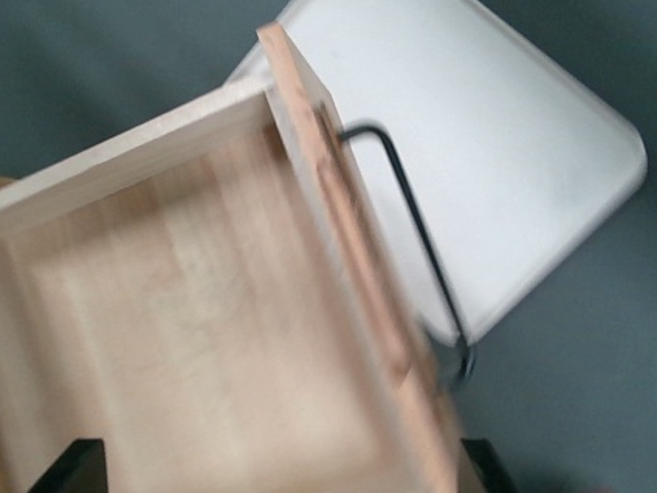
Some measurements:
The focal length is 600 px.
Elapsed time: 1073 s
Operator: Which is the far one, the surface at 578,487 or the surface at 22,237?
Robot: surface at 578,487
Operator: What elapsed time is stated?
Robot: The stated elapsed time is 1073 s.
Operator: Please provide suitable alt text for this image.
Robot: An open, empty wooden drawer with a black handle next to a pale, round-cornered object.
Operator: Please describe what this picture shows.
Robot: The picture shows a slightly blurred view of an empty wooden drawer with a black handle, beside a pale, flat object with rounded corners on a dark grey-green surface.
Operator: Using depth, how far is the surface at 228,444 from the drawer at pixel 199,321? (in cm) Number only.
Robot: 8.1
Operator: The surface at 160,73 and the drawer at pixel 199,321: which of them is farther from the lens?
Robot: surface at 160,73
Operator: In this picture, how far from the camera is the surface at 414,281? (in cm) Number only.
Robot: 61.5
